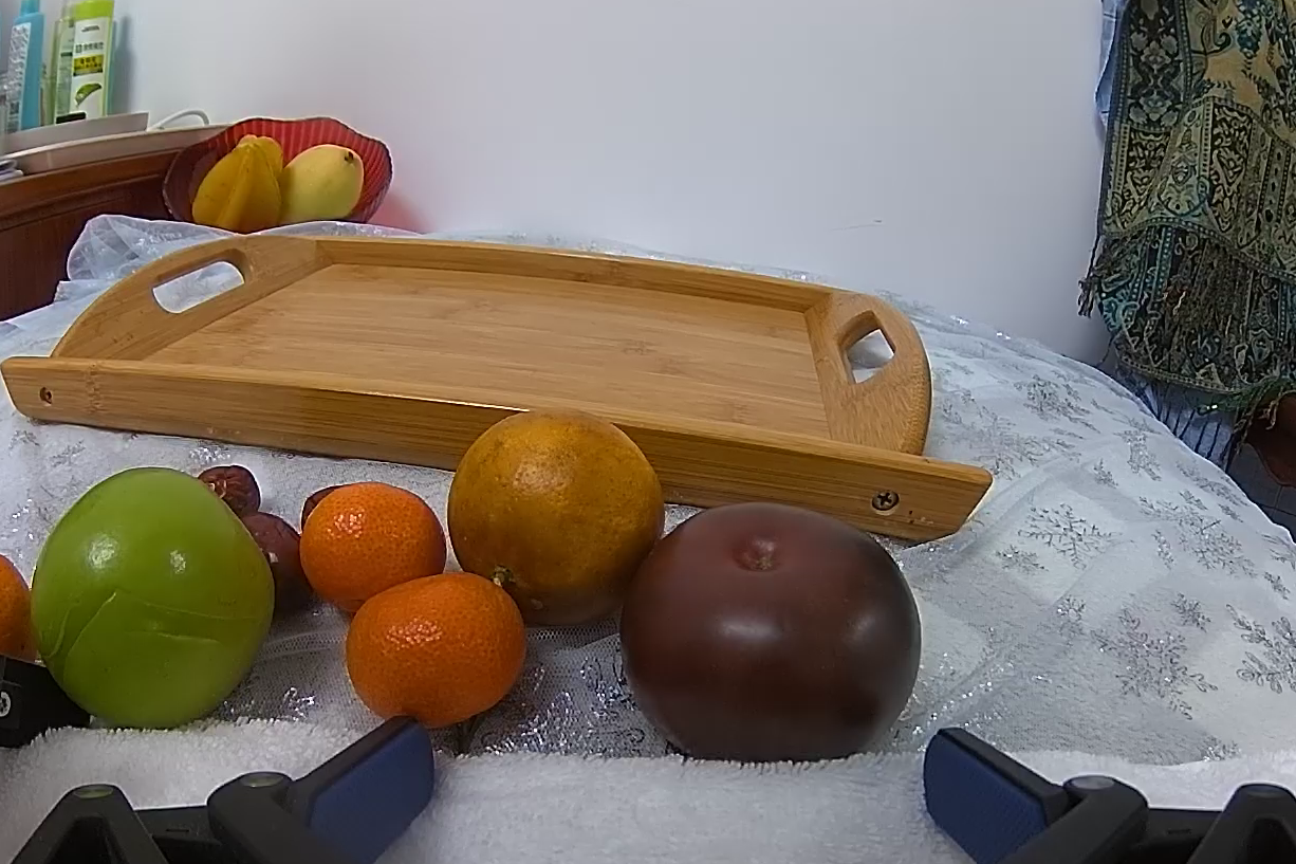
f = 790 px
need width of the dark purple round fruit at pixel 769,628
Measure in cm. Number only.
6.3
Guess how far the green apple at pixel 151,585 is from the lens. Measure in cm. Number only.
12.9
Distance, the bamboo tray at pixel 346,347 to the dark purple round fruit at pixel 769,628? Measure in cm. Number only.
25.6
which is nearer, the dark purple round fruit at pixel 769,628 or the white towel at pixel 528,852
white towel
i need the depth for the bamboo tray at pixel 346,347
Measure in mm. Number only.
318
